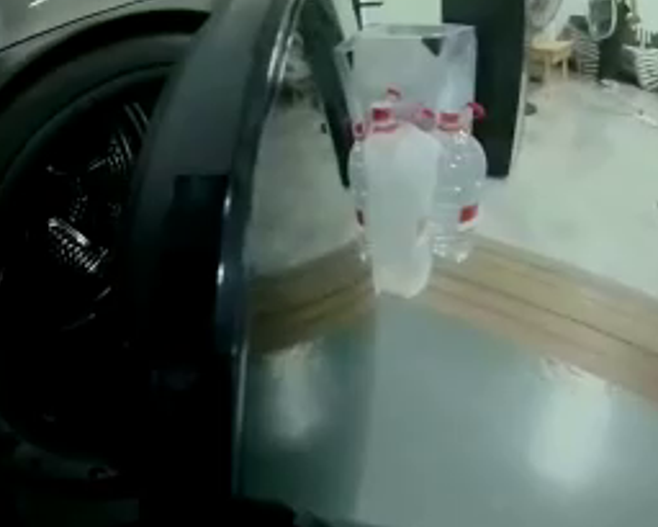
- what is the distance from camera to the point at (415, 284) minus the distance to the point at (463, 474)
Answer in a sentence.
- Taking the point at (463, 474) as the reference, the point at (415, 284) is farther away by 46.9 centimetres.
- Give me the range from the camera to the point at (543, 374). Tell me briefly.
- The point at (543, 374) is at a depth of 89.8 centimetres.
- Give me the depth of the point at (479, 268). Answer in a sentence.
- The distance from the camera to the point at (479, 268) is 131.3 centimetres.
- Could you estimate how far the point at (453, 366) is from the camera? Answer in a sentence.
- Judging by eye, the point at (453, 366) is 90.6 centimetres from the camera.
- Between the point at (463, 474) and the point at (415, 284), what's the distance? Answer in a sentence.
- Taking depth into account, the point at (463, 474) and the point at (415, 284) are 57.8 centimetres apart.
